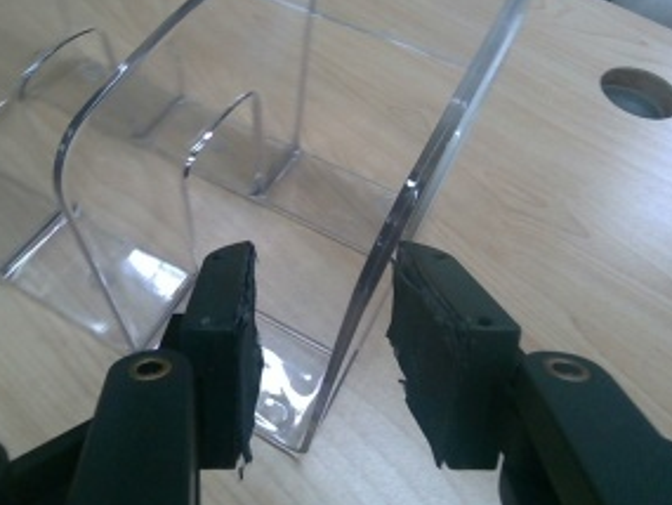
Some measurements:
What's the camera depth reading for the spot at pixel x=618, y=230 (centimetres)? A rough figure will do.
Depth: 29 cm.

Depth to the spot at pixel x=578, y=142, please. (in centimetres) A rough figure will do.
32 cm or so.

The spot at pixel x=590, y=352: more than 50 cm from the lens or not? Yes or no?
no

Which sits further from the lens, the spot at pixel x=220, y=140 or the spot at pixel x=432, y=256?
The spot at pixel x=220, y=140 is deeper.

Quick one: the spot at pixel x=354, y=258 nearer the lens than the spot at pixel x=244, y=10? Yes or no?
yes

Using depth, how far is the spot at pixel x=590, y=352 from the spot at pixel x=578, y=142 (centimetres)? A rough figure will do.
I'd say 14 cm.

What's the 3D distance the spot at pixel x=354, y=258 to the spot at pixel x=432, y=256 (centimetres)? A rough figure will do.
Close to 16 cm.

